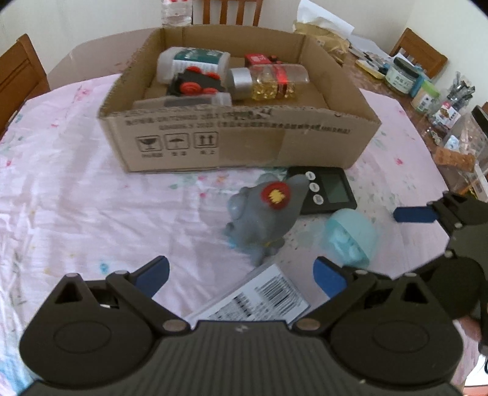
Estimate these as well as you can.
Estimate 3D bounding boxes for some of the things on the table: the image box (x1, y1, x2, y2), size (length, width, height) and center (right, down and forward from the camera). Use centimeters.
gray elephant toy: [225, 173, 310, 266], [9.3, 4.6, 7.0], [2.1, 0.2, 17.1] cm

